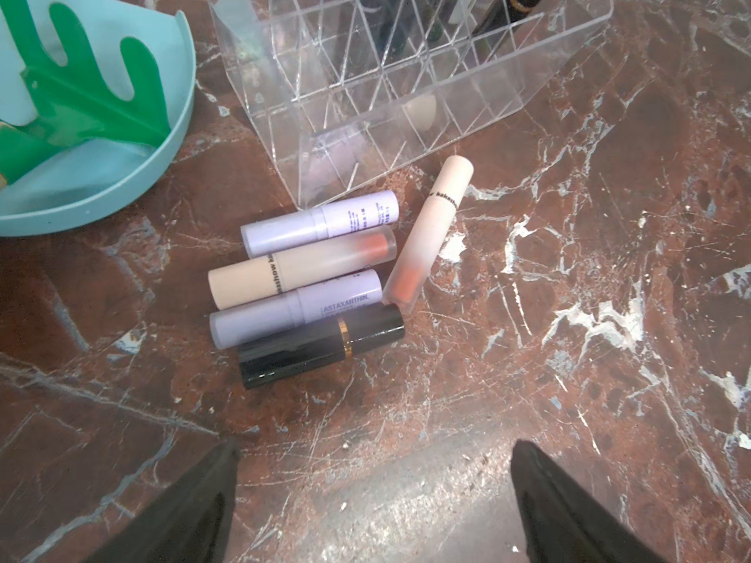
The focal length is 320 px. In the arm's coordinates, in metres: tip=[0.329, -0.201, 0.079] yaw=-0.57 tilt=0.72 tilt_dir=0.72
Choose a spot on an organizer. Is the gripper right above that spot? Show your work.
Organizer: pixel (363, 83)
Where the gripper would land: (339, 416)
Gap right in the image ≈ 0.009 m
Gap up in the image ≈ 0.182 m
Image right, in the arm's axes = (cos(yaw), sin(yaw)) = (cos(-0.57), sin(-0.57)) = (0.842, -0.540)
Image up, in the arm's axes = (-sin(yaw), cos(yaw)) = (0.540, 0.842)
Move = gap right · image right + gap up · image up = 0.009 · (0.842, -0.540) + 0.182 · (0.540, 0.842) = (0.106, 0.148) m
New position = tip + move = (0.329, -0.201) + (0.106, 0.148) = (0.435, -0.053) m
Length of the move = √(0.106² + 0.148²) = 0.182 m
Lined up (within 0.02 m)? 0.182 ≥ 0.02, so no
